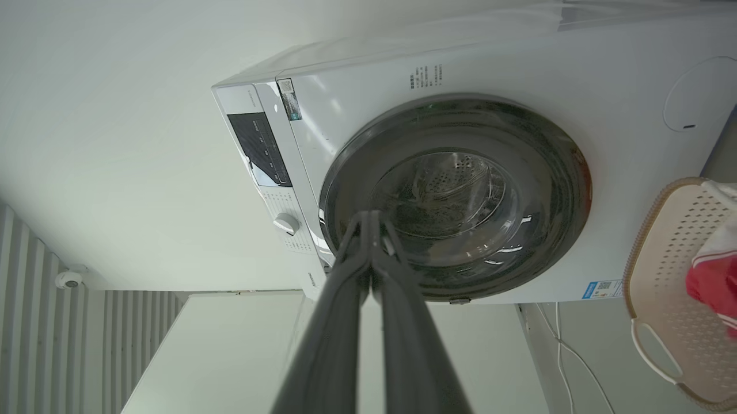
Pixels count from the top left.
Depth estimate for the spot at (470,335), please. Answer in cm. 138.4 cm
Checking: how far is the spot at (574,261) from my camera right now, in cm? 60.8 cm
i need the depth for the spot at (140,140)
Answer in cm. 118.8 cm
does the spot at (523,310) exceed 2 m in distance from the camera nope
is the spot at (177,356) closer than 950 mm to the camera nope
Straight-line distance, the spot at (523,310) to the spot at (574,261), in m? 0.987 m
